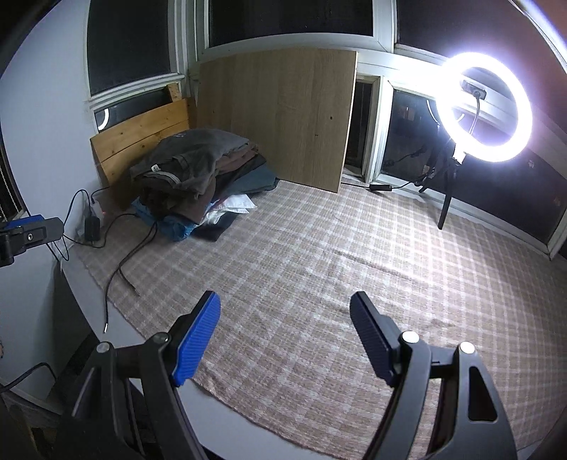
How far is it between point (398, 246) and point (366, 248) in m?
0.077

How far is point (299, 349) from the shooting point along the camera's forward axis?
0.269 meters

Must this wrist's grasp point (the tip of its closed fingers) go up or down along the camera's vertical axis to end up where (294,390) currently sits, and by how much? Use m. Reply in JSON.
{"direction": "down", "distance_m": 0.161}

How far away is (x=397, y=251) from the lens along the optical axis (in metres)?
0.393

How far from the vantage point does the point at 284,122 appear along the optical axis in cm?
50.2

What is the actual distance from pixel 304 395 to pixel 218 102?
0.726 metres

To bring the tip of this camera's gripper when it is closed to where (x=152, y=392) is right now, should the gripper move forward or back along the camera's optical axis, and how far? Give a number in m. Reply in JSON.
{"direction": "back", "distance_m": 0.085}

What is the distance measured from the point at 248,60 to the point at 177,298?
1.944 ft

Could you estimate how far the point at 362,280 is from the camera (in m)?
0.348

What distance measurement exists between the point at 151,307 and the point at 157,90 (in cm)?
66.1

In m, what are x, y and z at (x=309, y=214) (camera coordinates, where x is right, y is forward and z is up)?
(0.060, 0.482, 0.048)

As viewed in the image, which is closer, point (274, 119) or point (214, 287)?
point (214, 287)

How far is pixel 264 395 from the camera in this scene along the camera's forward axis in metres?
0.222

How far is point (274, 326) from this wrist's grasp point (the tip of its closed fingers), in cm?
19.2

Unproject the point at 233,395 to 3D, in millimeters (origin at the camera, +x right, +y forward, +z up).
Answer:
(-64, 221, -206)

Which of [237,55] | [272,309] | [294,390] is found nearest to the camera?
[294,390]

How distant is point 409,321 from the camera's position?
0.928ft

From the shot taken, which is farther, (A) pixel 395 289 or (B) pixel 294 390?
(A) pixel 395 289

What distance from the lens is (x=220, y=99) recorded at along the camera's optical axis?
543 mm

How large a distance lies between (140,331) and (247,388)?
0.655ft

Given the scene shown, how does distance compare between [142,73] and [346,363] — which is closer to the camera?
[346,363]

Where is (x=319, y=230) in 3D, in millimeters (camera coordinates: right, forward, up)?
(75, 440, 11)

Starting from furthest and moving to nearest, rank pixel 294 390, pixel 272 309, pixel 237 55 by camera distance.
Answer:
pixel 237 55, pixel 272 309, pixel 294 390

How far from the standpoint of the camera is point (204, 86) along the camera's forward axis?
1.767 ft

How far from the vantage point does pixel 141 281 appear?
13.80 inches

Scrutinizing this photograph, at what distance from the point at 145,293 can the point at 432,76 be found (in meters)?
0.772

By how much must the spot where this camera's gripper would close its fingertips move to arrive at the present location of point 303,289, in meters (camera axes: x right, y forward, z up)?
(0.032, 0.211, -0.050)
